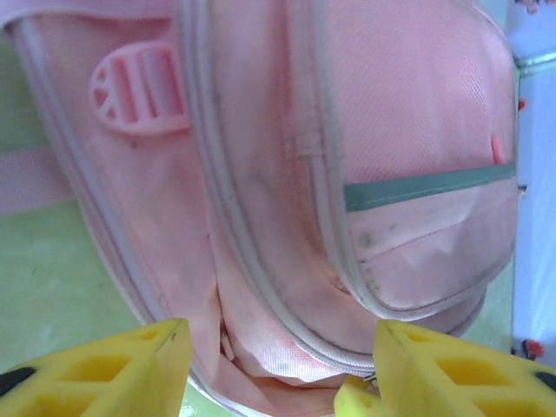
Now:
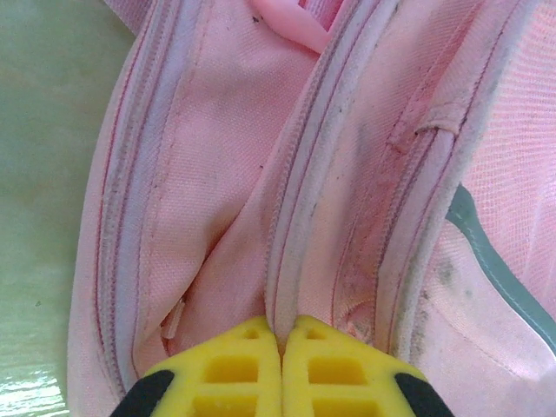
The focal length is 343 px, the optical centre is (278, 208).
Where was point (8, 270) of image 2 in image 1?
[7, 246]
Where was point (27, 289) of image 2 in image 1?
[24, 260]
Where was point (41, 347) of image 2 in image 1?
[43, 305]
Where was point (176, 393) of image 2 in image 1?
on the gripper
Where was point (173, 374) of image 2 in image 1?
on the gripper
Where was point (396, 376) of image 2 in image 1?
on the gripper
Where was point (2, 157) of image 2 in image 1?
out of view
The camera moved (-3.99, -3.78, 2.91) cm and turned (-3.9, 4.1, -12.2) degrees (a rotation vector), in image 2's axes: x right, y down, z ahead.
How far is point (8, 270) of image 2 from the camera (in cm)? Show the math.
Match in image 1: (7, 246)
Lens distortion: small
Without the rotation = (7, 246) rotated by (3.9, -4.1, 12.2) degrees = (-35, 160)
Parallax in y = 160 - 270 = -110 px
Pixels from centre = 160 - 208 = -48 px
Depth = (focal length * move down - pixels from centre * move ahead) / parallax = (343 * (-3.78) - (-48) * 2.91) / (-110) = (-1296.54 - (-139.68)) / (-110) = -1156.86 / (-110) = 10.5 cm
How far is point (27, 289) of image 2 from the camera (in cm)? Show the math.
Match in image 1: (24, 260)
Lens distortion: small
Without the rotation = (24, 260) rotated by (3.9, -4.1, 12.2) degrees = (-18, 178)
Parallax in y = 178 - 289 = -111 px
Pixels from centre = 178 - 208 = -30 px
Depth = (focal length * move down - pixels from centre * move ahead) / parallax = (343 * (-3.78) - (-30) * 2.91) / (-111) = (-1296.54 - (-87.3)) / (-111) = -1209.24 / (-111) = 10.9 cm
